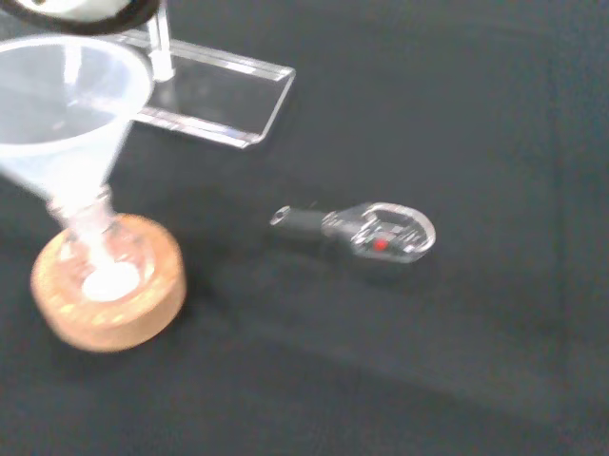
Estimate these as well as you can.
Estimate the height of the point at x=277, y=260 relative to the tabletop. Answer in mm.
It's 0 mm up.
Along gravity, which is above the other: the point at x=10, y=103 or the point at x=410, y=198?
The point at x=10, y=103 is higher.
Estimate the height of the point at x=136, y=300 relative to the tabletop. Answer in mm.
It's 29 mm up.
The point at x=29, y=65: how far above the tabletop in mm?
Its height is 152 mm.
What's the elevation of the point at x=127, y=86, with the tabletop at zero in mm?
Its height is 152 mm.
